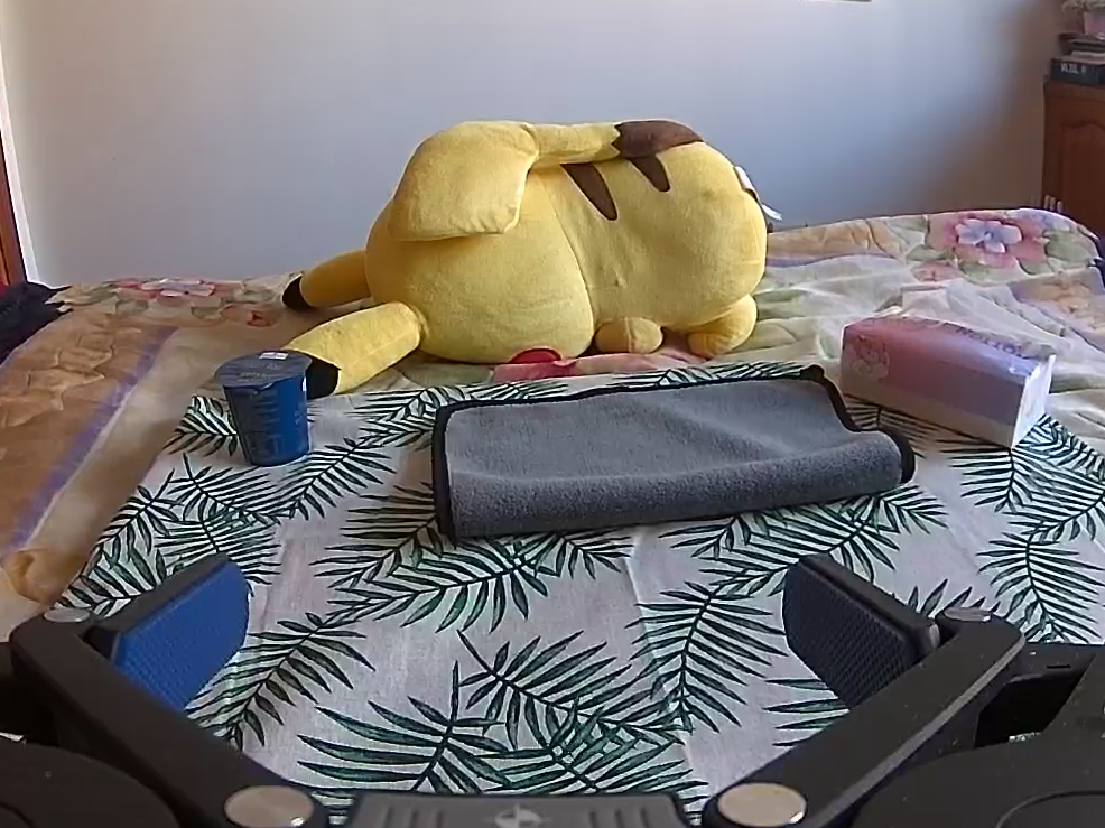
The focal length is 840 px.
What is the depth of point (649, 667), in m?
0.360
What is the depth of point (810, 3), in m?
1.632
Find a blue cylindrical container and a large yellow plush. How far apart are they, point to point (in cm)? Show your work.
Blue cylindrical container: at (267, 384), depth ≈ 54.4 cm
Large yellow plush: at (516, 238), depth ≈ 73.9 cm
Gap in the image plane ≈ 20.9 cm
Depth gap = 73.9 - 54.4 = 19.5 cm
Total distance = √(gap in the image plane² + depth gap²) = √(20.9² + 19.5²) = 28.6 cm
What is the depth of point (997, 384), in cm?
51.6
